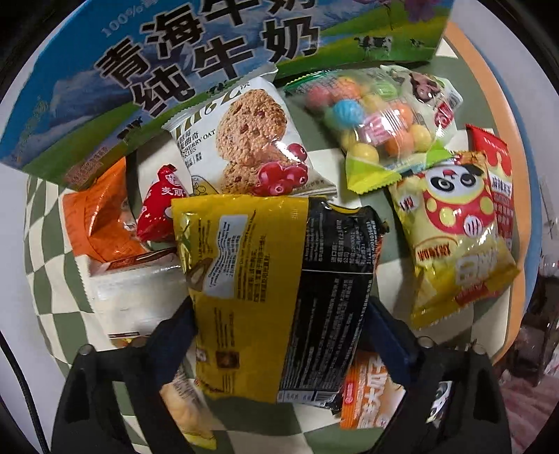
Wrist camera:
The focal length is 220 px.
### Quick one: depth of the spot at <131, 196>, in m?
about 0.144 m

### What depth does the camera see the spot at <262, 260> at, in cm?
about 8.5 cm

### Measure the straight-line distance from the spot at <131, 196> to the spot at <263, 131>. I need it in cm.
about 12.3 cm

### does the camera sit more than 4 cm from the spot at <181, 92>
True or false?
true

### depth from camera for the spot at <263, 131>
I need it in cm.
about 10.2 cm

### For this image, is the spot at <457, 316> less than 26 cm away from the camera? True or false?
true

